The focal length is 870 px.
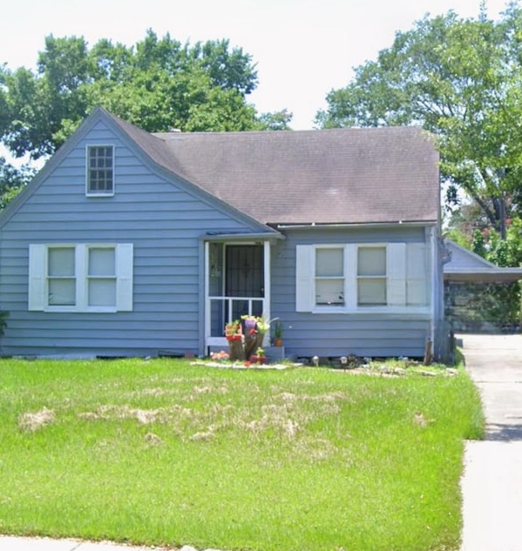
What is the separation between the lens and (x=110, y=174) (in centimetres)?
1845

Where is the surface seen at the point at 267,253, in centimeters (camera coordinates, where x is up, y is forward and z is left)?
(44, 1743, -14)

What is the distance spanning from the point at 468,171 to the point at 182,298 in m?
7.62

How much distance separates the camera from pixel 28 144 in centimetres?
3925

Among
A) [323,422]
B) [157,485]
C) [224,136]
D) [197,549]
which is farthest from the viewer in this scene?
[224,136]

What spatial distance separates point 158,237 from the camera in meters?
18.1

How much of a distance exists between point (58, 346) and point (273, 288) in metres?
4.79

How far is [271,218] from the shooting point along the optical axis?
18214mm

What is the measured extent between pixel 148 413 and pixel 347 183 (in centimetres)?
992

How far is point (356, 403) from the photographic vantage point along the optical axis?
11035mm

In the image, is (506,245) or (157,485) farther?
(506,245)

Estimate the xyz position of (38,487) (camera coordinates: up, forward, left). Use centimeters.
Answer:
(-186, 761, 195)

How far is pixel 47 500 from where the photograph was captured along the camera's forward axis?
7177 mm

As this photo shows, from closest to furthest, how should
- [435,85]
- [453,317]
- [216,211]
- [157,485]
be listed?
[157,485]
[435,85]
[216,211]
[453,317]

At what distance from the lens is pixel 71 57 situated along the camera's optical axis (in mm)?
39385

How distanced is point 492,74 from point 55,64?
31.1 meters

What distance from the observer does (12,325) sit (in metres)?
19.0

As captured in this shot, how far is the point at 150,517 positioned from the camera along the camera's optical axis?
22.0ft

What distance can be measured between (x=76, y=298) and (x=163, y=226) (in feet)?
8.11

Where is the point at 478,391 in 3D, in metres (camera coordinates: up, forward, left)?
(-1.85, 13.85, -3.47)

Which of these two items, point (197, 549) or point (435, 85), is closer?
point (197, 549)

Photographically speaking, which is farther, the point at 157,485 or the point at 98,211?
the point at 98,211

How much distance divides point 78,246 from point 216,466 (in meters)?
11.1
